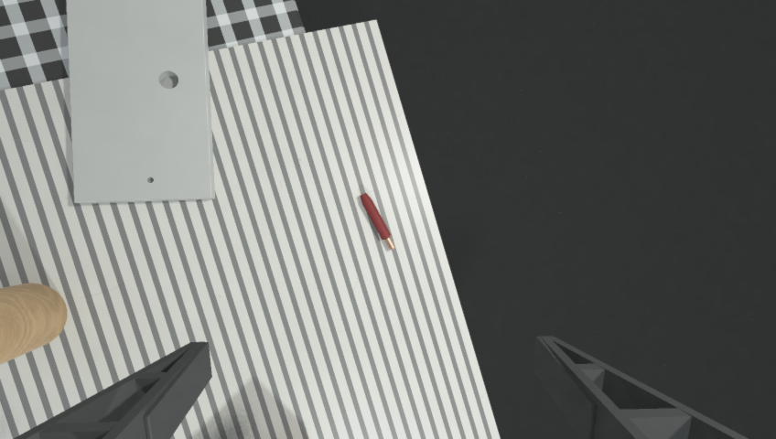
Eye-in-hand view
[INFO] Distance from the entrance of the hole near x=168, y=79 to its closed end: 9 mm
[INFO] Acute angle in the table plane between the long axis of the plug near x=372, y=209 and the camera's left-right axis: 61°
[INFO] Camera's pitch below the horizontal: 78°
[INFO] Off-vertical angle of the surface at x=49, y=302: 0°
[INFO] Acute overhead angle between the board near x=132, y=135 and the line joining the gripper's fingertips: 87°
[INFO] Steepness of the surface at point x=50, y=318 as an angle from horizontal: 90°
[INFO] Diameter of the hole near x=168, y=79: 13 mm
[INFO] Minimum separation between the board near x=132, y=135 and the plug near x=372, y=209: 111 mm
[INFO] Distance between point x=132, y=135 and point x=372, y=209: 182 mm
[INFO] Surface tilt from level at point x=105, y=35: 0°
